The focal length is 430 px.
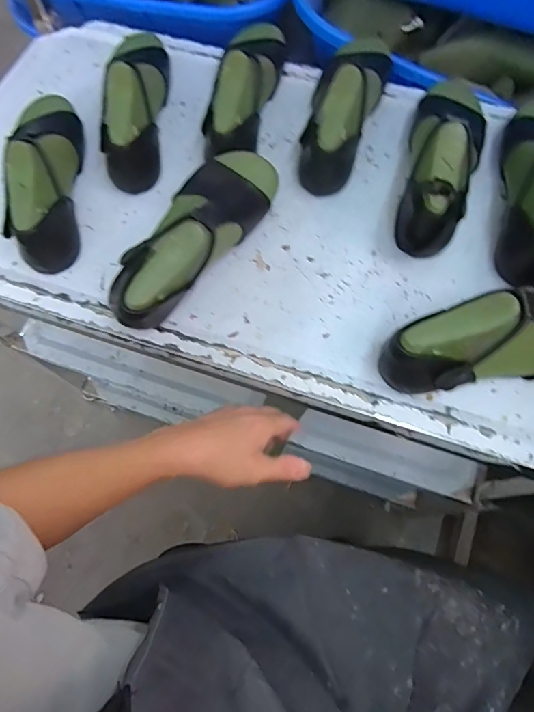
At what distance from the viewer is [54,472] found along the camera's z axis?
37.9 centimetres

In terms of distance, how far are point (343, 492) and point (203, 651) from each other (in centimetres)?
82.2

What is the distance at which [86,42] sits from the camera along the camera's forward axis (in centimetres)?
60.6

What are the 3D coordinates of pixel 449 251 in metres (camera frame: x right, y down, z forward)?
(0.202, -0.115, 0.472)

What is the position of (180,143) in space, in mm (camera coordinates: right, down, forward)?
(-109, -267, 538)

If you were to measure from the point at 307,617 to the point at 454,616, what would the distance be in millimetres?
175

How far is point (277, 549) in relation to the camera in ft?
1.59

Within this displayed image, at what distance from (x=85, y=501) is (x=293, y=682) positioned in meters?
0.25

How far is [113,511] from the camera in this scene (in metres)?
1.08

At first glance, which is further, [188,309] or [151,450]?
[188,309]

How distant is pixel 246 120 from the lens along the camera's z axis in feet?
1.56

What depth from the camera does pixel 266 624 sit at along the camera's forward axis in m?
0.44

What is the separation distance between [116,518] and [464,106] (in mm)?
1087

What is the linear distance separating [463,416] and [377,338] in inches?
4.34

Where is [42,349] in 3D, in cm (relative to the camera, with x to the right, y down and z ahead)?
(-39.4, -1.1, 75.0)

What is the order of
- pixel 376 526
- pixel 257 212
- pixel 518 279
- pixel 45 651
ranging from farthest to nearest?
pixel 376 526 > pixel 257 212 > pixel 518 279 > pixel 45 651

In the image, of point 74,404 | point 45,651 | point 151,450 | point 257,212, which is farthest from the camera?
point 74,404

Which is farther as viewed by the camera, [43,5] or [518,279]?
[43,5]

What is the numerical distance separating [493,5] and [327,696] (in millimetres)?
884

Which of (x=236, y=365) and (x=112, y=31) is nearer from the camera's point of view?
(x=236, y=365)

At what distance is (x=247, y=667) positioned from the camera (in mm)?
312

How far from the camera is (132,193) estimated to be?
507mm

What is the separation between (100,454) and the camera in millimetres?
387
